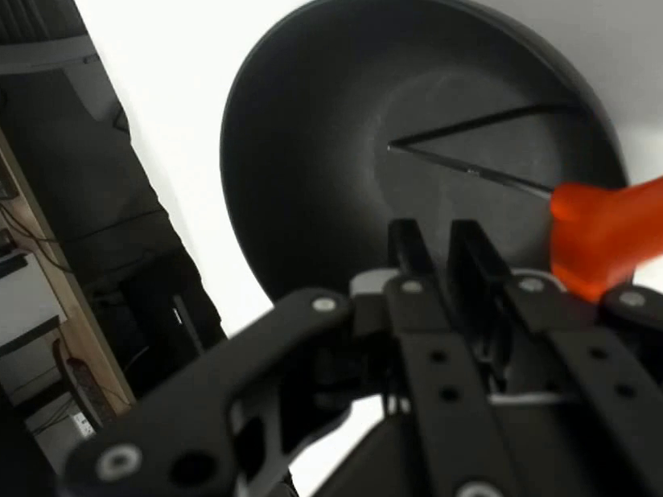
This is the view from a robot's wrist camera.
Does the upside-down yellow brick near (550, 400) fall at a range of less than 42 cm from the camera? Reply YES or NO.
I can't see the upside-down yellow brick here.
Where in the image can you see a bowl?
(308, 132)
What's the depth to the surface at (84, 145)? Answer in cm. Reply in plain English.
211.9 cm.
